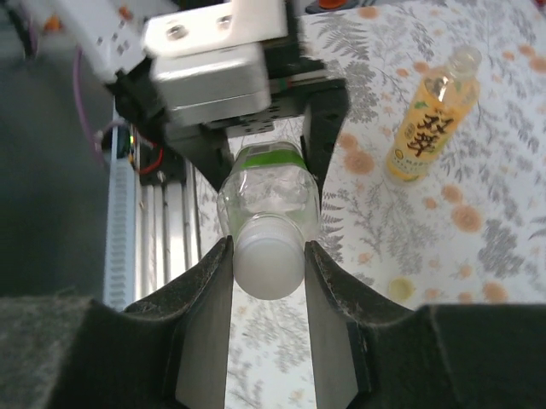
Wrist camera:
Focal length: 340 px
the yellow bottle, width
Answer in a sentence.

A gripper closing on the yellow bottle needs an opening of about 5.8 centimeters.

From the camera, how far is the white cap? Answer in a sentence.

The z-distance from the camera to the white cap is 14.5 centimeters.

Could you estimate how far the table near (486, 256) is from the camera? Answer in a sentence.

Seen from the camera, the table lies at a depth of 45.1 centimeters.

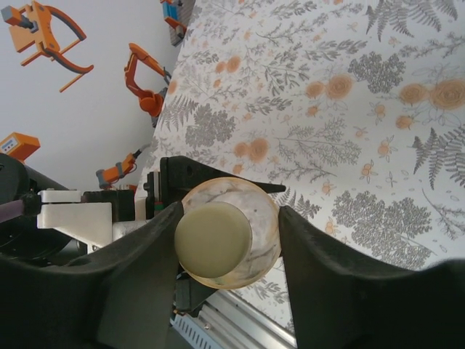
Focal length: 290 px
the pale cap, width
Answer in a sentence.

A gripper closing on the pale cap needs an opening of about 3.1 centimeters.

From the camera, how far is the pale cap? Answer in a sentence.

The z-distance from the camera to the pale cap is 11.1 centimeters.

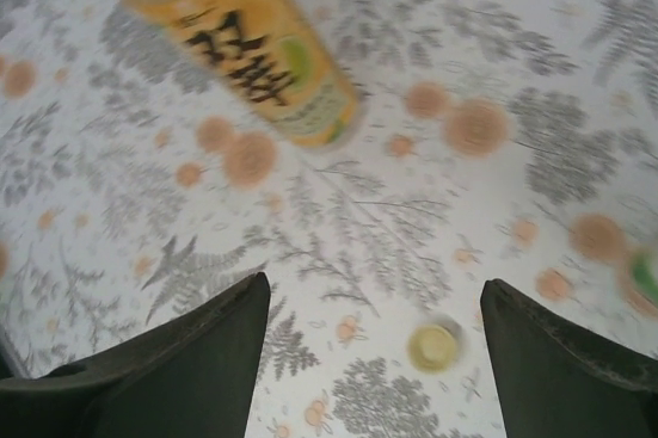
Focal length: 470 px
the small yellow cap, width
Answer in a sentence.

A gripper closing on the small yellow cap needs an opening of about 3.2 centimeters.

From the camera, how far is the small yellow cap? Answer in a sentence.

The z-distance from the camera to the small yellow cap is 30.0 centimeters.

